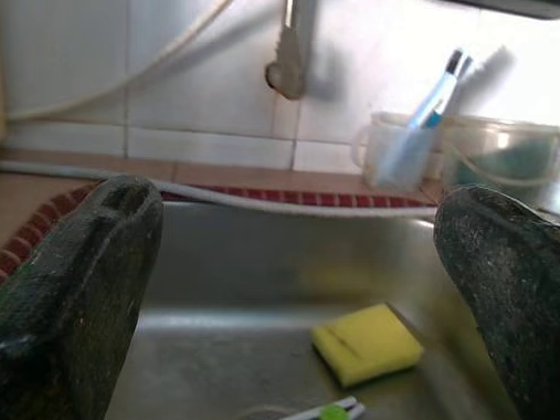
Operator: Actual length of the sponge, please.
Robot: 99 millimeters.
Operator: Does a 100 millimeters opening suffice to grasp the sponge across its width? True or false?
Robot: True.
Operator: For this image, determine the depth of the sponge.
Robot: 453 millimeters.
